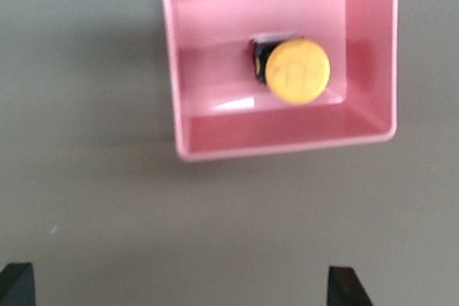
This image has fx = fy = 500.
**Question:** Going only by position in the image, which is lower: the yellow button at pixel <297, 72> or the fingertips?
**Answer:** The fingertips.

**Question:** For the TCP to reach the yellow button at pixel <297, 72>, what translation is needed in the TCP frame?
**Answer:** Right by 5.9 cm / up by 5.8 cm / forward by 14.2 cm.

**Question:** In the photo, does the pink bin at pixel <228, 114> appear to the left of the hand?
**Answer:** No.

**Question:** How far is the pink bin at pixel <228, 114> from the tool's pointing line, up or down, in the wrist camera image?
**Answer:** Up by 2.1 cm.

